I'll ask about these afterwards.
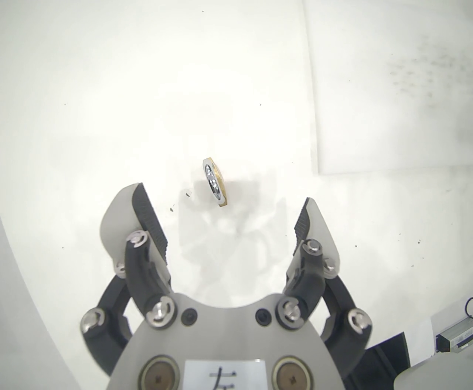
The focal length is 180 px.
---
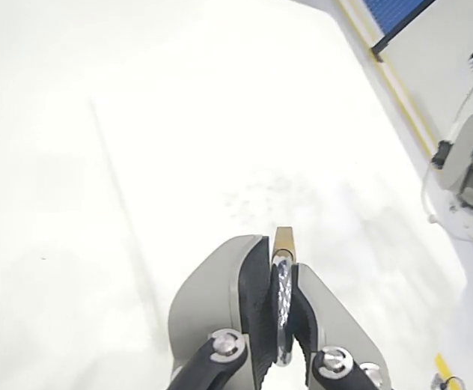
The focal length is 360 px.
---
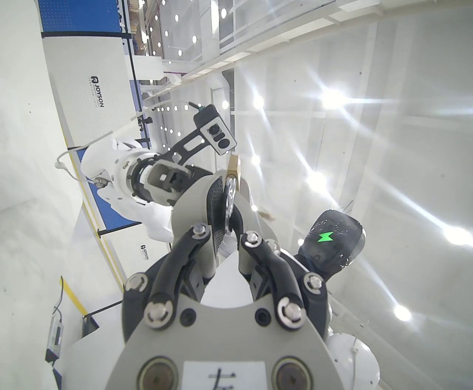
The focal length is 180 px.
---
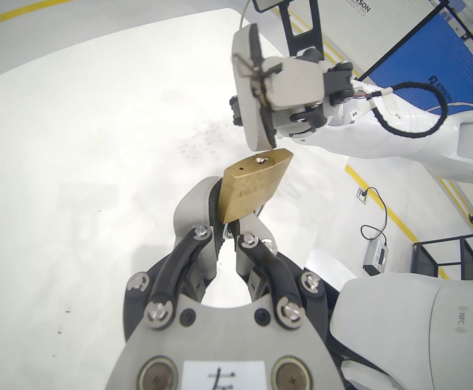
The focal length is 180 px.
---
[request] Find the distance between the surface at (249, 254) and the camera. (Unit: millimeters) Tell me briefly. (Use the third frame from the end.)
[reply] The depth of the surface at (249, 254) is 108mm.
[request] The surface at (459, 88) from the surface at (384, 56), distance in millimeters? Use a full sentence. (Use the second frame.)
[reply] Between the surface at (459, 88) and the surface at (384, 56), the distance is 621mm.
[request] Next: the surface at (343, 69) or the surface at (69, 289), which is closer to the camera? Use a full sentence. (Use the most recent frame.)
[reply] Looking at the surface at (343, 69) and the surface at (69, 289), what sits nearer the lens is the surface at (343, 69).
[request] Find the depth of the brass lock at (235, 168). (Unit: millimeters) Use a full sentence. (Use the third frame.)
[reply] Relative to the camera, the brass lock at (235, 168) sits at a depth of 137mm.
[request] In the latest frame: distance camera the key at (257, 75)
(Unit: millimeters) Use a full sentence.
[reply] Relative to the camera, the key at (257, 75) sits at a depth of 79mm.
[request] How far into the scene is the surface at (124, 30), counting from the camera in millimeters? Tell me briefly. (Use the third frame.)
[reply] The surface at (124, 30) appears at a camera distance of 1790mm.
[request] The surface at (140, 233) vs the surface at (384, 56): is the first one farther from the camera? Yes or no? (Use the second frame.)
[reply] No.
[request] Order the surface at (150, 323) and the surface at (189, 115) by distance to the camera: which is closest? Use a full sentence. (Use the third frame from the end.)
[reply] Looking at the surface at (150, 323) and the surface at (189, 115), the camera sits closer to the surface at (150, 323).
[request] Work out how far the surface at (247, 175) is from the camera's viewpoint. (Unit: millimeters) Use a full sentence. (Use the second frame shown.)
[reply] The distance between the lens and the surface at (247, 175) is 365mm.
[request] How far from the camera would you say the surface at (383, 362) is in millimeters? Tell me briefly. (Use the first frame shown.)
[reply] The surface at (383, 362) sits 206mm from the camera.
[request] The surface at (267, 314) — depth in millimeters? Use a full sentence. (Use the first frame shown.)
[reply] In camera coordinates, the surface at (267, 314) has a depth of 61mm.
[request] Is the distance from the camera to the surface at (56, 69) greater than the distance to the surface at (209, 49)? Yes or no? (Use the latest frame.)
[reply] No.
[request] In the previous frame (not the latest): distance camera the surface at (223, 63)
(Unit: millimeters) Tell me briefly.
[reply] The surface at (223, 63) appears at a camera distance of 4008mm.
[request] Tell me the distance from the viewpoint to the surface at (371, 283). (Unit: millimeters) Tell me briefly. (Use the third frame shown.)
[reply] The surface at (371, 283) sits 3022mm from the camera.
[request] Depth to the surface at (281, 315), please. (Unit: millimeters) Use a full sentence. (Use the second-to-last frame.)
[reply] From where the picture was taken, the surface at (281, 315) is about 61mm away.
